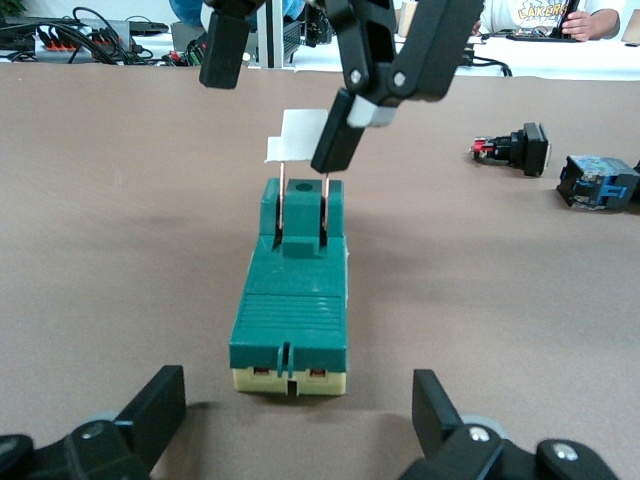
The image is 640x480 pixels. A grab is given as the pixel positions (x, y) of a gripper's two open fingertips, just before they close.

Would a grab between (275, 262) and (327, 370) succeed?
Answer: No

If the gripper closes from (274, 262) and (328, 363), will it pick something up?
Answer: No

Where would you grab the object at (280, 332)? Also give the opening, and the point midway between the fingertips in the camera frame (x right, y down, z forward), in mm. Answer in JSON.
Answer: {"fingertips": [[230, 279], [367, 287]], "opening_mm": 65, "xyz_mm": [-12, 19, 185]}

